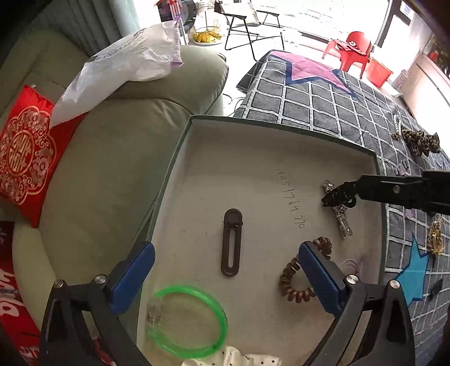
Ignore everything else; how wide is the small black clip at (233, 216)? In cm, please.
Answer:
I'd say 1.6 centimeters.
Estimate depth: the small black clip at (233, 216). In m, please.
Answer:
Roughly 0.151 meters.
